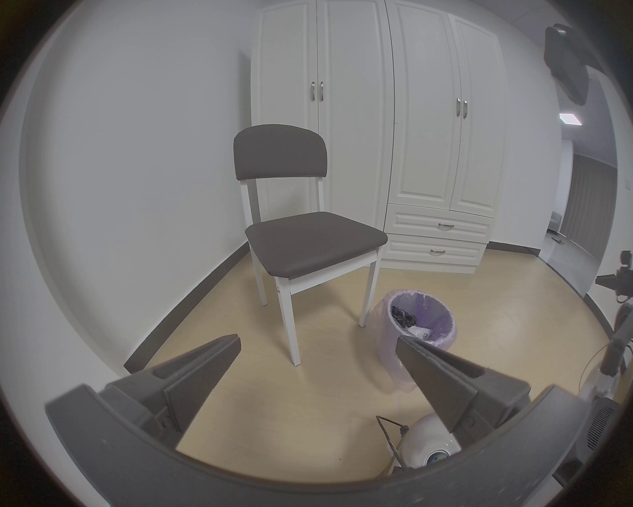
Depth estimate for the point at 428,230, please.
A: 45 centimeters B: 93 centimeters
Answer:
B
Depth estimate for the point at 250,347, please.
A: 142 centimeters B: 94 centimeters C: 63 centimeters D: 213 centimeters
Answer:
C
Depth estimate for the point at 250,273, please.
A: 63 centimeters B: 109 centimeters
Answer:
B
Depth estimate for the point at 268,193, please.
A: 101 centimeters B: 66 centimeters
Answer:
A
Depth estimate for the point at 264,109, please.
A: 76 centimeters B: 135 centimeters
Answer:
A
